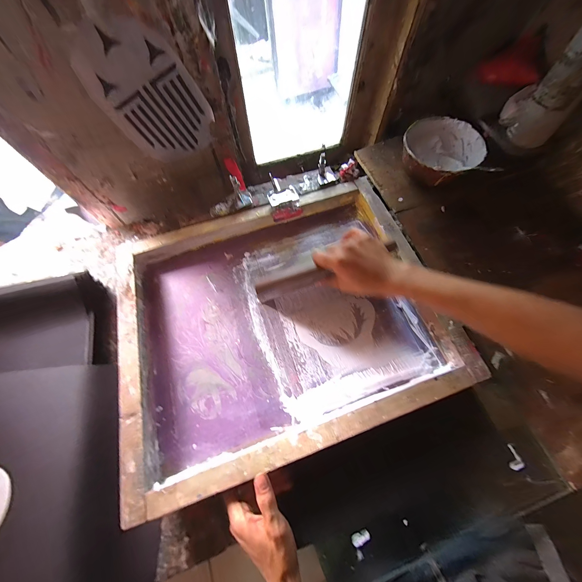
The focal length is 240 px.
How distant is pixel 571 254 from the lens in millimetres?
504

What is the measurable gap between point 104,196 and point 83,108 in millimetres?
195

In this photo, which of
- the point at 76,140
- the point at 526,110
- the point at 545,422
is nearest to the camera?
the point at 545,422

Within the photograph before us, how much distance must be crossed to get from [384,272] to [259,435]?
1.041ft

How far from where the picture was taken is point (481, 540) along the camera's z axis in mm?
367

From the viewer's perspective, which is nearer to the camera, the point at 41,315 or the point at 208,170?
the point at 41,315

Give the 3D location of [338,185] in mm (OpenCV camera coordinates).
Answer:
(108, -239, 555)

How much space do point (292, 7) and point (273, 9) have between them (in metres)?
0.11

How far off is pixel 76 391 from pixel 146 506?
225 mm

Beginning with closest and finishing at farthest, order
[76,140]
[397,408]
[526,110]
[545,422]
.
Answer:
[397,408]
[545,422]
[76,140]
[526,110]

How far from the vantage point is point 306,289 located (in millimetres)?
499

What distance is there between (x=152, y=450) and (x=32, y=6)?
626 millimetres

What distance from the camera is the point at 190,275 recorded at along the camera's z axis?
51.8 cm

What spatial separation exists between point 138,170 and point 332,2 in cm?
170.8

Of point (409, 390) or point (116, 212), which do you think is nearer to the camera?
point (409, 390)

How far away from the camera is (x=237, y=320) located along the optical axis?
0.48 m

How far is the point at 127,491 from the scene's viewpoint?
330 millimetres

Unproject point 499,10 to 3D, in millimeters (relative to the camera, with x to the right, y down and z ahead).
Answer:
(426, -573, 500)

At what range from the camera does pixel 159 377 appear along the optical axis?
430 mm

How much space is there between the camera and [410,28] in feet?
1.64

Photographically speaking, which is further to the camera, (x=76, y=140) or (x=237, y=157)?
(x=237, y=157)

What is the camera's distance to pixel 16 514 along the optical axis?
35.2cm

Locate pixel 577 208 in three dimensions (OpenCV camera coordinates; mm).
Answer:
(677, -195, 577)
